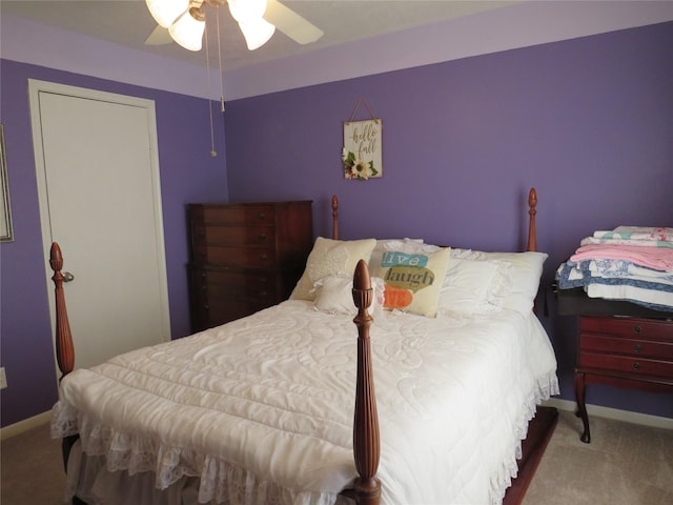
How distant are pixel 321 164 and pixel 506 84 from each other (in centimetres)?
141

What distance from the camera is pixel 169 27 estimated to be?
1802 mm

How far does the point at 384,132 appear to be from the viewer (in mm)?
3312

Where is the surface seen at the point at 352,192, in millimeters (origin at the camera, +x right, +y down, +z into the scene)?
(120, -444, 3520)

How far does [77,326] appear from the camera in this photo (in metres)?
3.14

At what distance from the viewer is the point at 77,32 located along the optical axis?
9.93ft

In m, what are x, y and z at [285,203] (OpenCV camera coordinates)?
(-0.36, -0.35, 3.41)

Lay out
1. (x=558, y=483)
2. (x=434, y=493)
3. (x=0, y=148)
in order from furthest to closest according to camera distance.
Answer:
(x=0, y=148)
(x=558, y=483)
(x=434, y=493)

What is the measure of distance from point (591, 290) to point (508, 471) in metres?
0.98

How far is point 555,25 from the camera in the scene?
2.69 m

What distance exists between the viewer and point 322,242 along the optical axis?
3188mm

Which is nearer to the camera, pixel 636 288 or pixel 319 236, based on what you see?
pixel 636 288

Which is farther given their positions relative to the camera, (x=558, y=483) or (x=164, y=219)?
(x=164, y=219)

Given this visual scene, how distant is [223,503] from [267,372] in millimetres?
483

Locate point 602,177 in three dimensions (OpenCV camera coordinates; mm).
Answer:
(1469, -416, 2648)

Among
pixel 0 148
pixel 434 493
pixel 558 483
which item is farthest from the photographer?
pixel 0 148

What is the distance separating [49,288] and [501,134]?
2943mm

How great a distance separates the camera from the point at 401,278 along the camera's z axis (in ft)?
8.54

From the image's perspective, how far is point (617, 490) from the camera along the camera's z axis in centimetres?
211

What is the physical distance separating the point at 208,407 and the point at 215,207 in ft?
7.49

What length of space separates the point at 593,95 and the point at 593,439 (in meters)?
1.86

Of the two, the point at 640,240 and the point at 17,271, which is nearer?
the point at 640,240

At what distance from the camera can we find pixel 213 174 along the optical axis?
4062 mm
